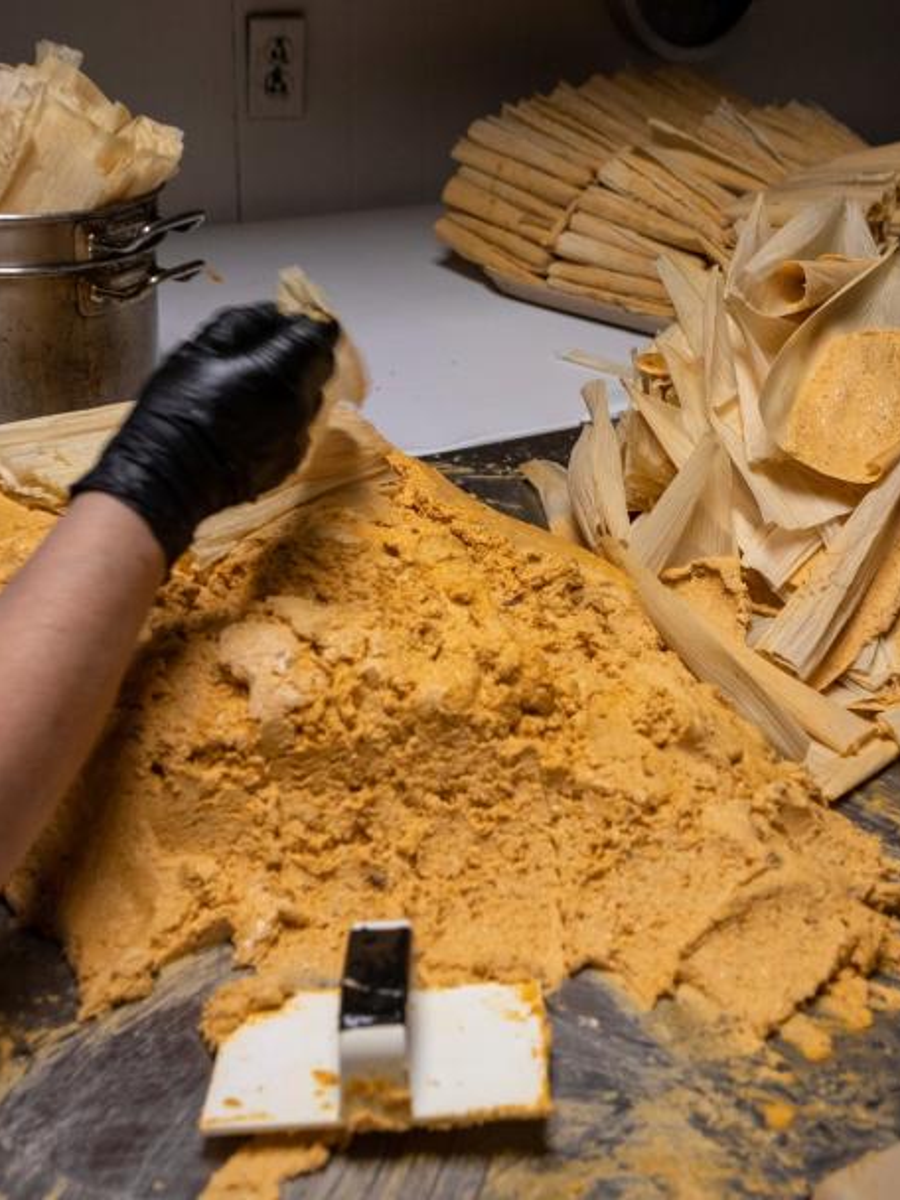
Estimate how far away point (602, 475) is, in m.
2.211
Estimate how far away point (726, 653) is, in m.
1.836
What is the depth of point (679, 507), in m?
2.111
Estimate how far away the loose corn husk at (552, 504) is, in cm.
232.4
